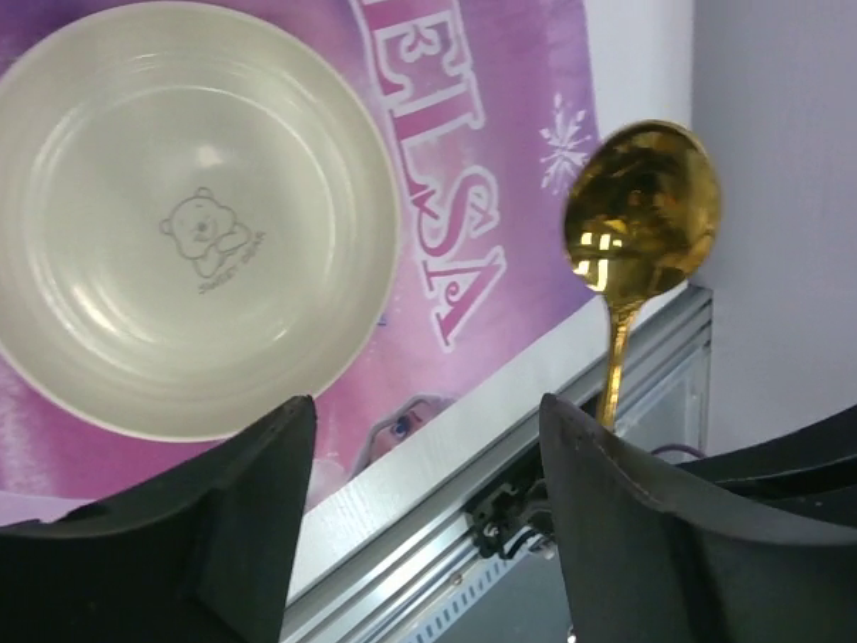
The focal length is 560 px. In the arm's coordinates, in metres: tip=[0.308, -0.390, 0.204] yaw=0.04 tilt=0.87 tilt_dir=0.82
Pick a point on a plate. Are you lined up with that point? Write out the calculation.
Plate: pixel (179, 203)
Going straight down, the gripper lands at: (203, 295)
Gap right in the image ≈ -0.007 m
Gap up in the image ≈ 0.046 m
Image right, in the arm's axes = (cos(yaw), sin(yaw)) = (cos(0.04), sin(0.04)) = (0.999, 0.040)
Image up, in the arm's axes = (-sin(yaw), cos(yaw)) = (-0.040, 0.999)
Move = gap right · image right + gap up · image up = -0.007 · (0.999, 0.040) + 0.046 · (-0.040, 0.999) = (-0.009, 0.046) m
Goal = tip + move = (0.308, -0.390) + (-0.009, 0.046) = (0.299, -0.344) m
Length of the move = √((-0.009)² + 0.046²) = 0.047 m
Lined up (within 0.02 m)? 0.047 ≥ 0.02, so no
